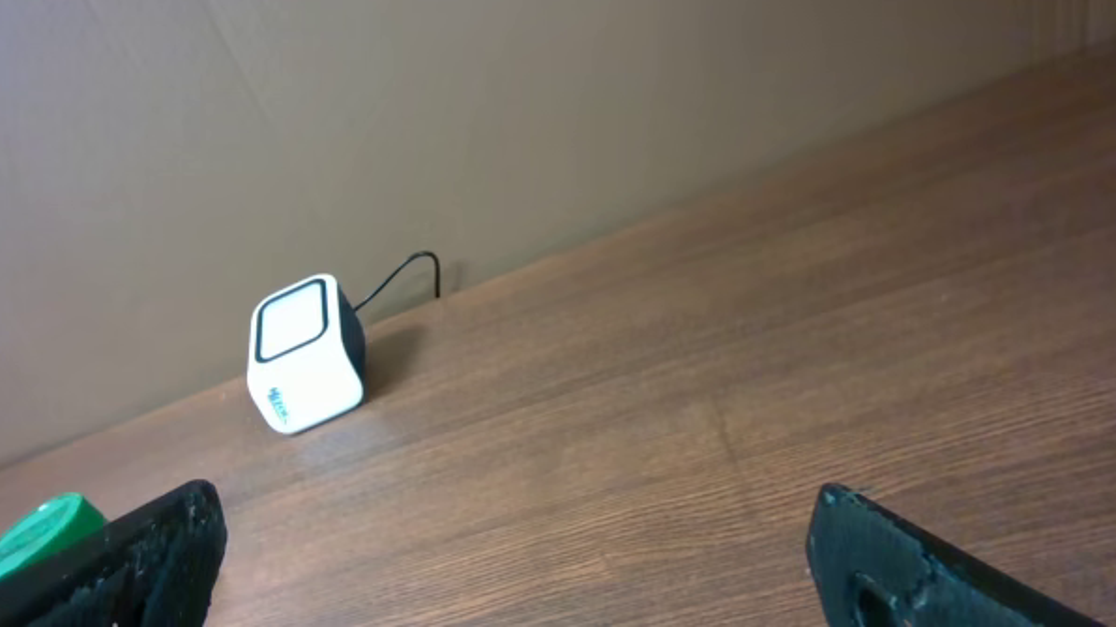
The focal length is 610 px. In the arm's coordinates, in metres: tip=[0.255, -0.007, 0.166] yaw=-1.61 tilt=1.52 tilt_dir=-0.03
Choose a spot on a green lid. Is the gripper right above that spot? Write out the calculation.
Green lid: at (66, 517)
Going straight down, the gripper lands: below the image
Error right in the image ≈ -0.345 m
Error up in the image ≈ 0.199 m
Image right, in the arm's axes = (cos(yaw), sin(yaw)) = (cos(-1.61), sin(-1.61)) = (-0.039, -0.999)
Image up, in the arm's axes = (-sin(yaw), cos(yaw)) = (0.999, -0.039)
Move = error right · image right + error up · image up = -0.345 · (-0.039, -0.999) + 0.199 · (0.999, -0.039) = (0.212, 0.337) m
Target = tip + move = (0.255, -0.007) + (0.212, 0.337) = (0.467, 0.330) m
Length of the move = √(0.212² + 0.337²) = 0.398 m
Lined up (within 0.02 m)? 0.398 ≥ 0.02, so no
